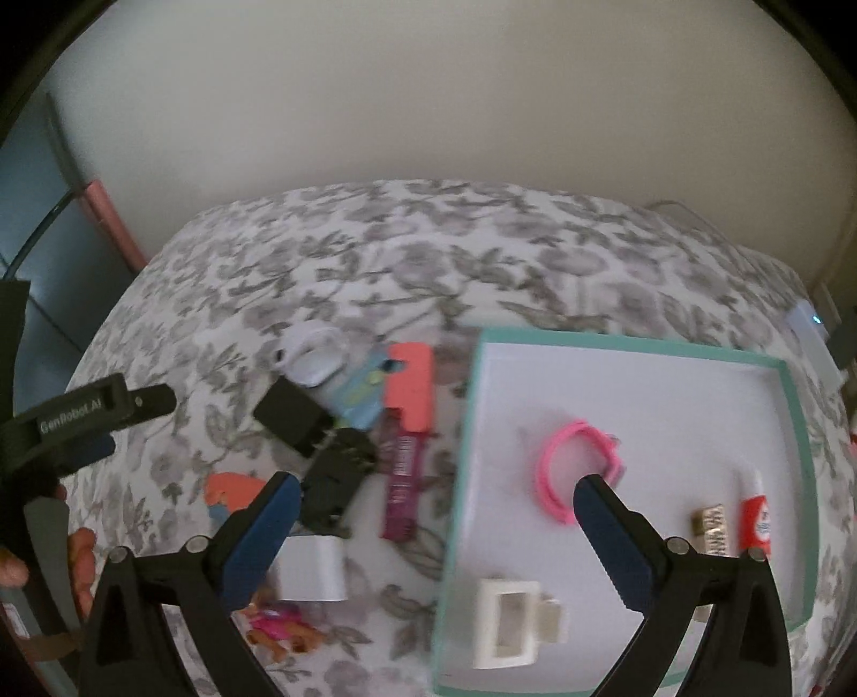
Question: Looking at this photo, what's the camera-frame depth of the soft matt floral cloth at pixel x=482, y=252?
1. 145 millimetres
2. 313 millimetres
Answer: 2

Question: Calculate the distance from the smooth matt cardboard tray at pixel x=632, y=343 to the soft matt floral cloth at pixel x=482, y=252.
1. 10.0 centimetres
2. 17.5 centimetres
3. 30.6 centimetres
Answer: 2

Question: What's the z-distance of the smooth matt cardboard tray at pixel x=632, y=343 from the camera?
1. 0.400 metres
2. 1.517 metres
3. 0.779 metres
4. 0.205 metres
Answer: 4

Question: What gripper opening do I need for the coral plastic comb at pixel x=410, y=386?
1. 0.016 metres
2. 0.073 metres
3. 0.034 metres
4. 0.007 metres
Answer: 3

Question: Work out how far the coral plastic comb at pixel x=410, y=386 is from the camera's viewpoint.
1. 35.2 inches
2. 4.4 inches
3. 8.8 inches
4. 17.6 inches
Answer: 3

